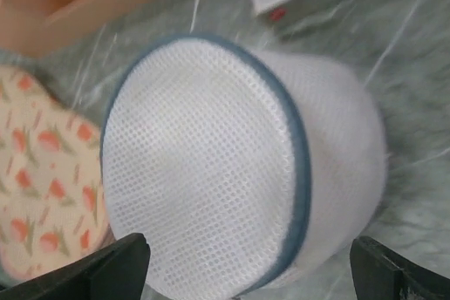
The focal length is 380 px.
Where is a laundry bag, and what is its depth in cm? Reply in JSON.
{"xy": [244, 157], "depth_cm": 20.4}
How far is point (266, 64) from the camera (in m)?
0.202
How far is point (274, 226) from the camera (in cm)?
19.3
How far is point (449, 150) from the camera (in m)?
0.276
